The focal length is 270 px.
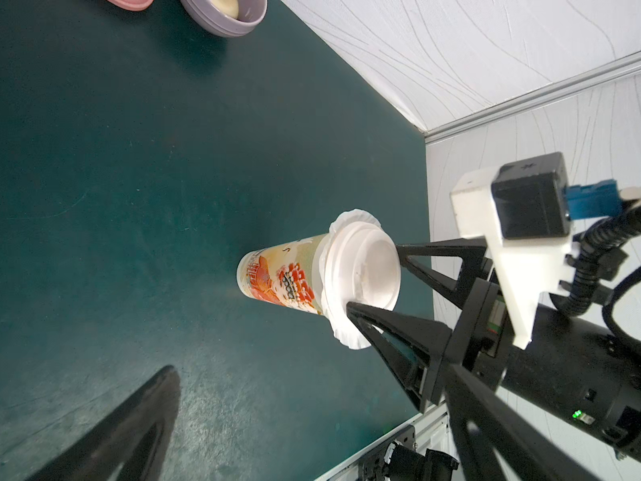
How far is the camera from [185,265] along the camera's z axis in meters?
0.30

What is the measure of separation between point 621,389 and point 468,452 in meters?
0.12

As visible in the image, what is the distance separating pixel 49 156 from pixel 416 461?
64.9 centimetres

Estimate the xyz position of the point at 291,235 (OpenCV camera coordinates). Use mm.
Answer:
(-46, -8, 416)

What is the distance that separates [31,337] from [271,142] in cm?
32.8

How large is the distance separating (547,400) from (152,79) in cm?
42.8

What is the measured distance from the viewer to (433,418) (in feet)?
2.23

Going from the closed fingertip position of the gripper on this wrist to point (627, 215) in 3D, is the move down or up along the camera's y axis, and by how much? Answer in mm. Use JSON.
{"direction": "up", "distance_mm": 59}

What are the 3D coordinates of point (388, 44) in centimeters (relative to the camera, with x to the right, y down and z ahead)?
(13.7, -37.3, 54.3)

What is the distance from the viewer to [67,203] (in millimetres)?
233

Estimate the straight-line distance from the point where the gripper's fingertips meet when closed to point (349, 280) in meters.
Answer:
0.13

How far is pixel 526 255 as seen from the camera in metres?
0.14

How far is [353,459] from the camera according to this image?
1.520 ft

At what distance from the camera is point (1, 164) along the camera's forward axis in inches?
8.14

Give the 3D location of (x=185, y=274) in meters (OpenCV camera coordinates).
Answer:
(-0.153, 0.035, 0.301)

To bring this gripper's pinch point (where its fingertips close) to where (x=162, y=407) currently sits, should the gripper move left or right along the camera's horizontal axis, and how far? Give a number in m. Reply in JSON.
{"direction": "left", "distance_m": 0.048}

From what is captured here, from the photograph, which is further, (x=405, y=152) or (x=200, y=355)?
(x=405, y=152)

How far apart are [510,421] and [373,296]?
15.6cm

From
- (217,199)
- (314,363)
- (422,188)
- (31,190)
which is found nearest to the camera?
(31,190)

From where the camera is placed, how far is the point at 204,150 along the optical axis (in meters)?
0.33

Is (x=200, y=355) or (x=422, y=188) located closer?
(x=200, y=355)

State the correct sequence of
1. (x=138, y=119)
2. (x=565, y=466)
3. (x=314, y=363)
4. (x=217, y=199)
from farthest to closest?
1. (x=314, y=363)
2. (x=217, y=199)
3. (x=138, y=119)
4. (x=565, y=466)

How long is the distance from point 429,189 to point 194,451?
82.1cm

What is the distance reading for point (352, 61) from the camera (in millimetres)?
574

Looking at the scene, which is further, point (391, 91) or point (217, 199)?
point (391, 91)

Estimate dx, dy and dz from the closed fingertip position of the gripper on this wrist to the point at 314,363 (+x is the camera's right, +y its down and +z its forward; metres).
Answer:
(-0.007, 0.131, 0.329)

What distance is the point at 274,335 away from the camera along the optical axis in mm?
378
